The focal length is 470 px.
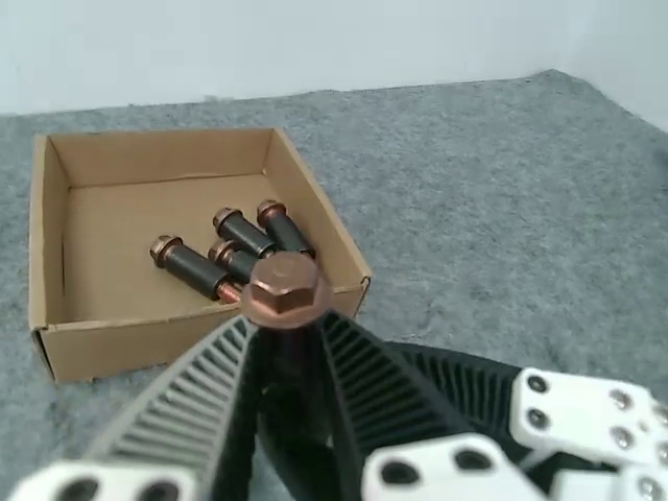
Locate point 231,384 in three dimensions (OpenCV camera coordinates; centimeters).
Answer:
(-2.0, 2.6, 9.2)

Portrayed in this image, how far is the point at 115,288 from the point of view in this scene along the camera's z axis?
0.25 m

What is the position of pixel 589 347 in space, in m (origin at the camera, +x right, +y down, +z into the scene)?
(0.155, 0.057, 0.286)

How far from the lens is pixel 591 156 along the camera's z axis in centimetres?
48.8

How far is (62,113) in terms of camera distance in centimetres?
37.2

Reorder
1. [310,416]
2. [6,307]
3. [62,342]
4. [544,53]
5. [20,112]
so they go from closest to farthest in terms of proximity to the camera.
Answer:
[310,416] < [62,342] < [6,307] < [20,112] < [544,53]

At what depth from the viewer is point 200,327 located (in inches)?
8.38

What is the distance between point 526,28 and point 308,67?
0.30 metres

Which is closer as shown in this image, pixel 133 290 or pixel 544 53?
pixel 133 290

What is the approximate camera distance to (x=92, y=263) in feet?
0.85

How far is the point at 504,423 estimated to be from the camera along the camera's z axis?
126 mm

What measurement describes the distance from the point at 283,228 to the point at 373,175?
12.5cm

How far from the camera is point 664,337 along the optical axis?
0.30 metres

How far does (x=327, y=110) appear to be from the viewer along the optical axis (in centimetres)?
46.0

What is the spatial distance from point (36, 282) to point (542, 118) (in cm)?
52.5

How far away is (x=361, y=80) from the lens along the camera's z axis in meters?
0.51

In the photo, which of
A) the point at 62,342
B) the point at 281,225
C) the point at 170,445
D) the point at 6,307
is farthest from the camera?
the point at 281,225

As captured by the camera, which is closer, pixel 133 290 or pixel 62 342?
pixel 62 342

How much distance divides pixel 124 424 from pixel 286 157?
252 mm

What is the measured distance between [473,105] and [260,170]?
299mm

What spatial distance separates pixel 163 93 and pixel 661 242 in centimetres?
43.5

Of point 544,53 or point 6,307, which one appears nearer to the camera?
point 6,307

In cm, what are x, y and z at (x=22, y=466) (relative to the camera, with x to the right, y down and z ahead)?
(-12.2, 8.3, 18.3)
